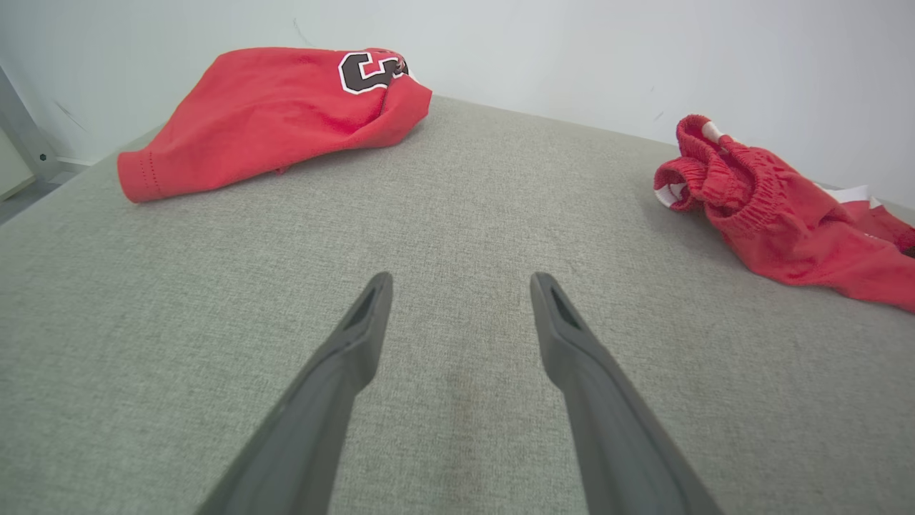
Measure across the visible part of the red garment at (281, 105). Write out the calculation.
True size ~ 18.5 cm
Edges: (156, 136), (408, 74)
Size in pixels = sqrt((408 - 156)**2 + (136 - 74)**2) = 260 px
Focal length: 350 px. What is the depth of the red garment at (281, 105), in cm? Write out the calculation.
Distance from the camera = focal length * true size / size in pixels = 350 * 18.5 / 260 = 24.9 cm
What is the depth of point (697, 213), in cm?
26.7
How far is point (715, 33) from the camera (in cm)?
46.9
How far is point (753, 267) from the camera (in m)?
0.223
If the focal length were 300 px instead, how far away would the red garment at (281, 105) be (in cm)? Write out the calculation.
Distance from the camera = focal length * true size / size in pixels = 300 * 18.5 / 260 = 21.3 cm
